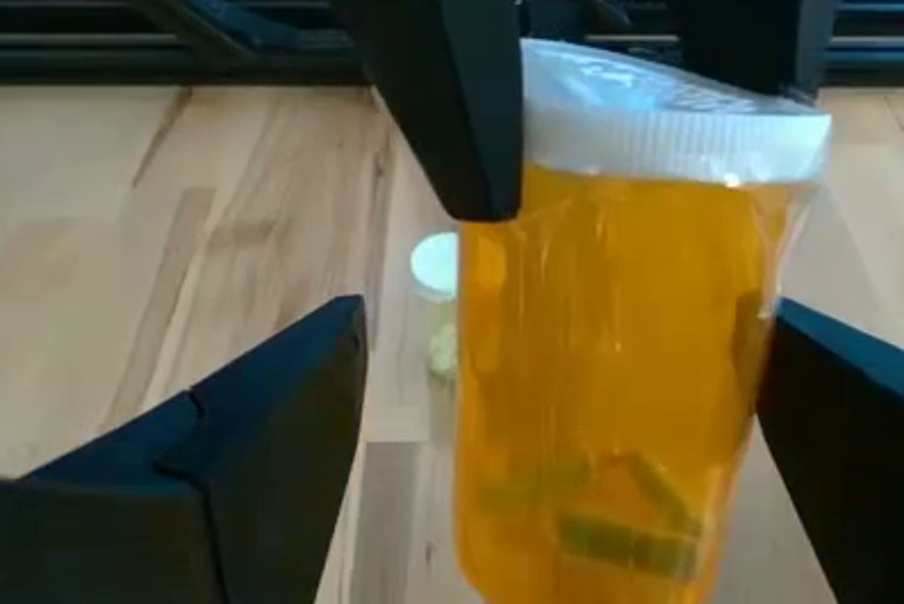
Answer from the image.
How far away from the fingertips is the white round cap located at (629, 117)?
About 4.2 centimetres straight-line.
